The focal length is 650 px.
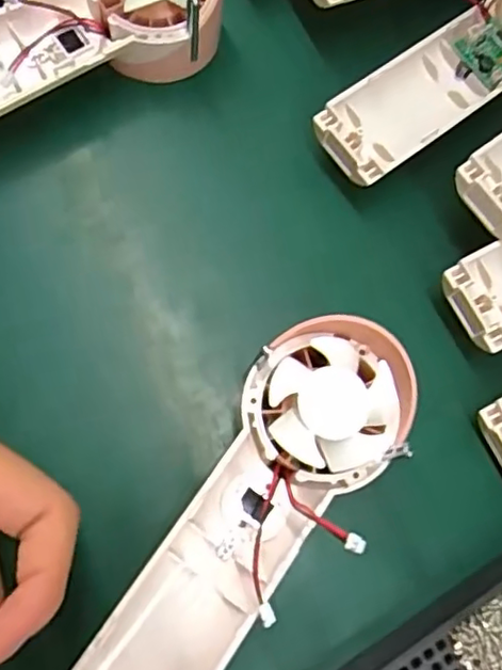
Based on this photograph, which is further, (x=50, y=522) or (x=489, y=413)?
(x=489, y=413)

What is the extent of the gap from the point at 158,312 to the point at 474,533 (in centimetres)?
16.6

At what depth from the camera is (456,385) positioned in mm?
292

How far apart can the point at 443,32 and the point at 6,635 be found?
0.305 meters

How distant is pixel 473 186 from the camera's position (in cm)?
27.3

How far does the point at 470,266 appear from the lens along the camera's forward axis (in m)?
0.276

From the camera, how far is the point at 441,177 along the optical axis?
1.027 ft

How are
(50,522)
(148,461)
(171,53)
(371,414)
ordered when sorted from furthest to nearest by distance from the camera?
(171,53), (148,461), (371,414), (50,522)

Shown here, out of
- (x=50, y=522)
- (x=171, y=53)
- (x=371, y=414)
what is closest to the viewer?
(x=50, y=522)

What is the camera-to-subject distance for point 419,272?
0.304 meters

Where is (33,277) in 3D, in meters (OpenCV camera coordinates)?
(-0.094, -0.025, 0.284)

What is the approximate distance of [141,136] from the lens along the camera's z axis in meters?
0.313

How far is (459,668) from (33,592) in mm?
162

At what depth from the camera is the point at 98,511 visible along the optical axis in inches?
10.24

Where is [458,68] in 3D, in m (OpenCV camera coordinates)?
(0.102, -0.131, 0.308)

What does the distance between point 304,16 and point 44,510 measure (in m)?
0.268

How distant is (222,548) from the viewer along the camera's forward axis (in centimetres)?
24.4

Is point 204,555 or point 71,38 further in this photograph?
point 71,38

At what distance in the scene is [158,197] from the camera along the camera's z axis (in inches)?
11.86

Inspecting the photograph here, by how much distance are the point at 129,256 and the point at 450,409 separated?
0.159 meters

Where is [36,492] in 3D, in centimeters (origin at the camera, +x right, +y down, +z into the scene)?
(-6.6, 4.8, 20.5)

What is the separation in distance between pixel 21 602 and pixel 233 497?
82 millimetres
